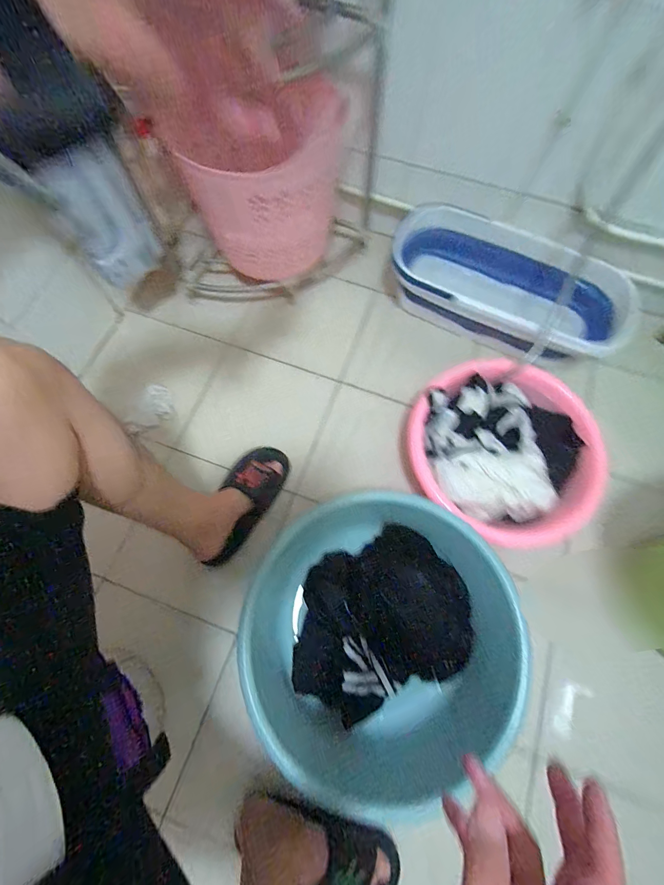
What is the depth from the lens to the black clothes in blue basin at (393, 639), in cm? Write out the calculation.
Opposite edges: (291, 679), (468, 590)
Real size across the view ≈ 38.0 cm
Size in pixels = sqrt((468 - 291)^2 + (679 - 590)^2) = 198 px
Focal length ≈ 360 px
Distance = focal length * real size / size in pixels = 360 * 38.0 / 198 = 69.1 cm
